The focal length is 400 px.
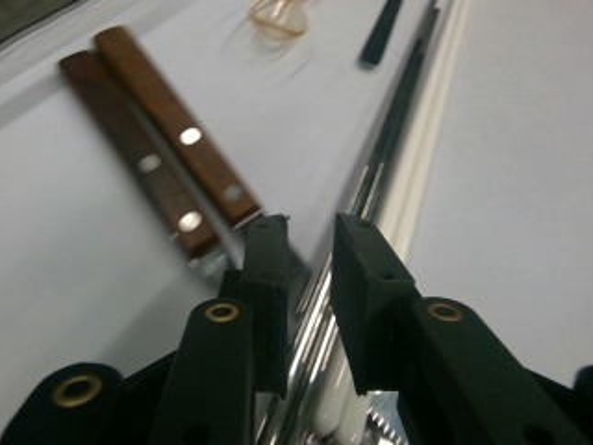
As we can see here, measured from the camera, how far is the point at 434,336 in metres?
0.064

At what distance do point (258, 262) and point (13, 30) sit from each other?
16.0 centimetres

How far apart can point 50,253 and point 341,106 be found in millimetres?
129

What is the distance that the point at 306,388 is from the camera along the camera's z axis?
0.120 metres

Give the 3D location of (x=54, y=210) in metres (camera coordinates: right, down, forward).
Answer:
(-0.084, -0.004, 0.134)

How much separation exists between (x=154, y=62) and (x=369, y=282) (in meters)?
0.146

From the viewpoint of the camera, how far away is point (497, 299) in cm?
15.2

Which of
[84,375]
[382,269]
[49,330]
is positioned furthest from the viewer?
[49,330]

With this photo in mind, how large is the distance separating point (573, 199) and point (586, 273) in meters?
0.034

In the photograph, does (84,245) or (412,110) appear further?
(412,110)

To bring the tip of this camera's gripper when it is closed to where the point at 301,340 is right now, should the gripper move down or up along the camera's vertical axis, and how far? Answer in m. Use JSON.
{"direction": "down", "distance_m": 0.030}

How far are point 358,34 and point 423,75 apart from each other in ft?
0.125

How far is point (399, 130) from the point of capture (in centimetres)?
17.8

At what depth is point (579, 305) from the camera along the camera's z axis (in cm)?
15.9

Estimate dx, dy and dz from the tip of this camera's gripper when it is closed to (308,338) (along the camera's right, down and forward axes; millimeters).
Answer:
(1, 28, 8)

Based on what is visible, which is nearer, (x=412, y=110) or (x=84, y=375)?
(x=84, y=375)

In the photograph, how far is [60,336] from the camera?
4.62 inches

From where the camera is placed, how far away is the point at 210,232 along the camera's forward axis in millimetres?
131

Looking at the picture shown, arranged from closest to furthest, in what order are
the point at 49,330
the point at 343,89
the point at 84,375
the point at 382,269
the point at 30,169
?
the point at 84,375
the point at 382,269
the point at 49,330
the point at 30,169
the point at 343,89

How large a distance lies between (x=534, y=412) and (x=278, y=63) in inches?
6.59

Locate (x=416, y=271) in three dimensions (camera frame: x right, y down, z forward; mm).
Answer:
(44, 18, 150)

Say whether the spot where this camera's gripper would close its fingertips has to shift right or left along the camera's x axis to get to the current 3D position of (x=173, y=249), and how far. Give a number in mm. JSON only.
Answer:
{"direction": "left", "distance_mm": 45}

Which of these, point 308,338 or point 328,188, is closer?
point 308,338

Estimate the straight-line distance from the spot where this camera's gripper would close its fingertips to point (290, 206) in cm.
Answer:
4.1

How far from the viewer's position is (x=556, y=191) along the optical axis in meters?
0.181

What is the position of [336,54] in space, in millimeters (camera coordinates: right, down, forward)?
(19, -80, 192)

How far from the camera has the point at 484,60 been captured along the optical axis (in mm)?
210
